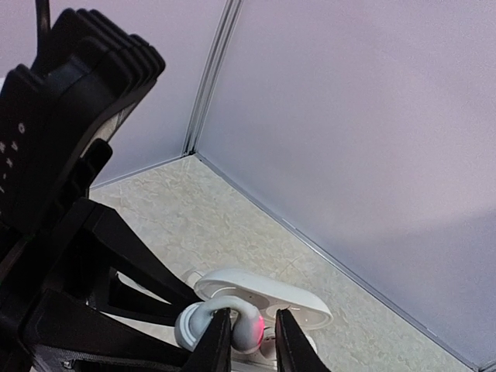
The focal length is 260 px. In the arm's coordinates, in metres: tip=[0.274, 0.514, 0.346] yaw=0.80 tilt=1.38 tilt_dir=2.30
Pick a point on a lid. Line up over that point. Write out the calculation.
Lid: at (271, 294)
Spot straight below the gripper: (252, 321)
Offset right in the image ≈ 0.007 m
Offset up in the image ≈ 0.011 m
Image right, in the arm's axes = (cos(yaw), sin(yaw)) = (cos(0.80), sin(0.80)) = (0.697, 0.717)
Image up, in the arm's axes = (-sin(yaw), cos(yaw)) = (-0.717, 0.697)
Move = offset right × image right + offset up × image up = 0.007 × (0.697, 0.717) + 0.011 × (-0.717, 0.697) = (-0.003, 0.013) m
New position = tip + move = (0.274, 0.514) + (-0.003, 0.013) = (0.271, 0.527) m
Length of the move = √((-0.003)² + 0.013²) = 0.013 m
Lined up before the move (within 0.02 m)? 0.013 < 0.02, so yes
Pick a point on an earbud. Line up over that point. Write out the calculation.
Earbud: at (194, 321)
Spot straight below the gripper: (252, 321)
Offset right in the image ≈ -0.023 m
Offset up in the image ≈ -0.001 m
Image right, in the arm's axes = (cos(yaw), sin(yaw)) = (cos(0.80), sin(0.80)) = (0.697, 0.717)
Image up, in the arm's axes = (-sin(yaw), cos(yaw)) = (-0.717, 0.697)
Move = offset right × image right + offset up × image up = -0.023 × (0.697, 0.717) + (-0.001) × (-0.717, 0.697) = (-0.015, -0.017) m
New position = tip + move = (0.274, 0.514) + (-0.015, -0.017) = (0.259, 0.497) m
Length of the move = √((-0.015)² + (-0.017)²) = 0.023 m
Lined up before the move (within 0.02 m)? 0.023 ≥ 0.02, so no
